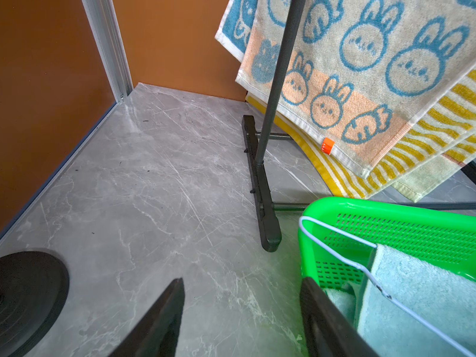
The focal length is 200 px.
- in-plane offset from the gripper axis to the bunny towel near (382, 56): Right: 0.154 metres, up: 0.098 metres.
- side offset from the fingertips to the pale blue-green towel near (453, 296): Right: 0.212 metres.
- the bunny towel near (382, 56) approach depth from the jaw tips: 0.193 metres.
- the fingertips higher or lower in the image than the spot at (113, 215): Lower.
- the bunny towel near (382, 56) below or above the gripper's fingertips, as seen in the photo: Above.
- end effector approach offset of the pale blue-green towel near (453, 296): 0.067 metres.
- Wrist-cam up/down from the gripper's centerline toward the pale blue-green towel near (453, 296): Down.
